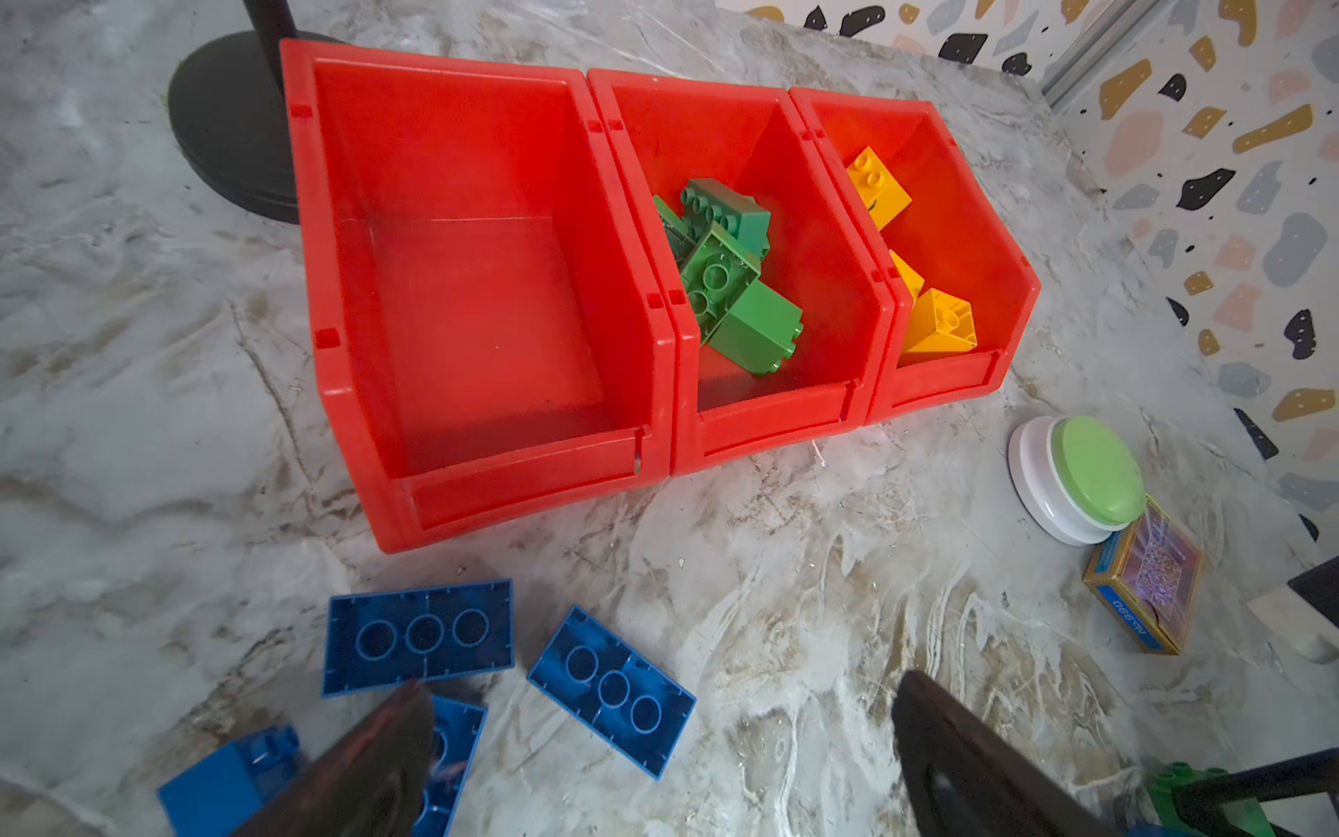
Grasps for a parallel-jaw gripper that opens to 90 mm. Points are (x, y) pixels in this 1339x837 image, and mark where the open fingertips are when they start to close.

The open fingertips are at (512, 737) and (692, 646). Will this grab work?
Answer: Yes

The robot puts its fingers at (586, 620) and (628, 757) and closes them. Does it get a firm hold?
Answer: No

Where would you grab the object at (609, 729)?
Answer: [[568, 755], [640, 626]]

